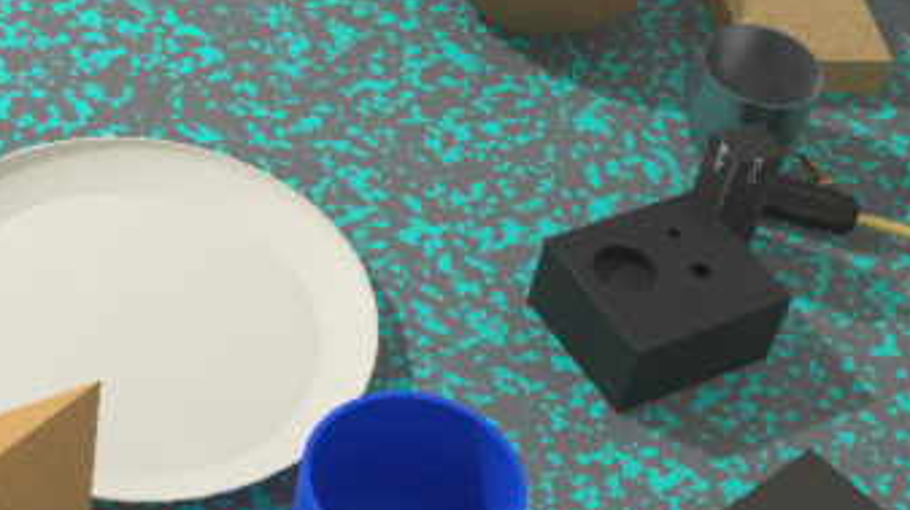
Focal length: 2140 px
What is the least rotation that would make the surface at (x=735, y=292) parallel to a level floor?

0°

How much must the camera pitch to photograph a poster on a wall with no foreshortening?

44°

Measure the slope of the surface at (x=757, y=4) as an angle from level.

0°

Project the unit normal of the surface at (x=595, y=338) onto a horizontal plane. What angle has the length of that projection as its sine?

90°

